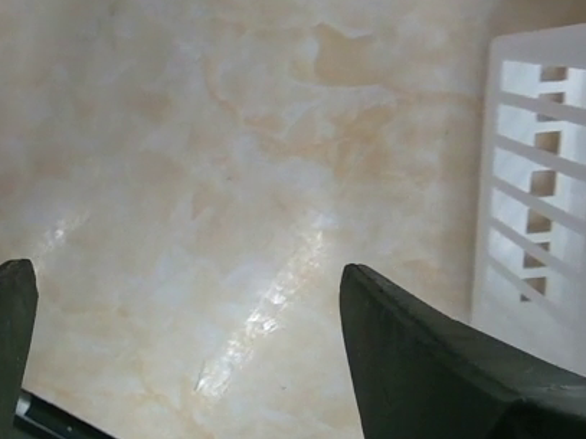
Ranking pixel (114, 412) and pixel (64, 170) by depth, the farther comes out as pixel (114, 412).
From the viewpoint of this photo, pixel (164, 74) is 297 millimetres away.
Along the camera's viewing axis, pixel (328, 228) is 341 millimetres out.
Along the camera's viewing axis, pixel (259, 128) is 317 millimetres out.
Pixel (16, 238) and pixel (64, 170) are 44 millimetres apart.
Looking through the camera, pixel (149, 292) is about 329 millimetres away.
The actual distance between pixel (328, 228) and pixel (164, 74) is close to 119 millimetres.
